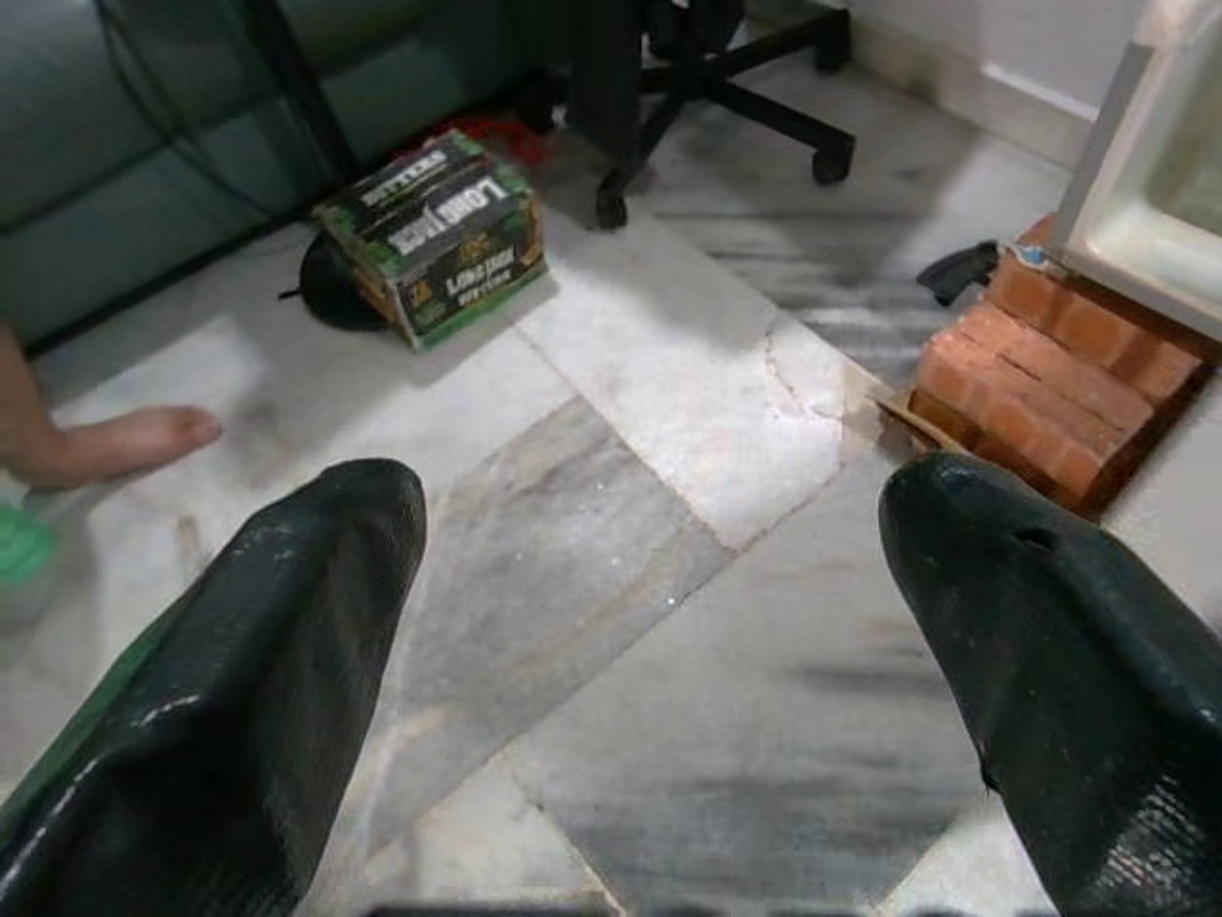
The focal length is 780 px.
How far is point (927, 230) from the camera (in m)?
1.076
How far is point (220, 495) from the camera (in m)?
0.983
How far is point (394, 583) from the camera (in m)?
0.090
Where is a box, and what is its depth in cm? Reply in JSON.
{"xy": [440, 235], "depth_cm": 98.0}
